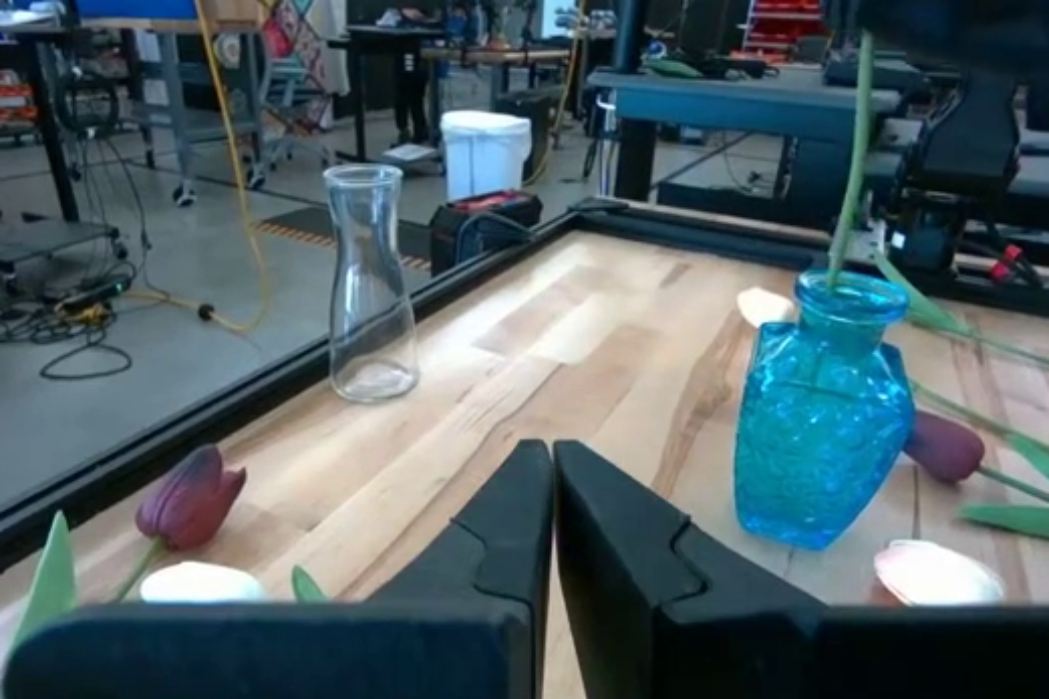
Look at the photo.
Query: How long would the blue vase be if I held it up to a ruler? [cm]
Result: 13.3
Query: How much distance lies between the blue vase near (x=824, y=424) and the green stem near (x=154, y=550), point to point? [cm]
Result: 30.9
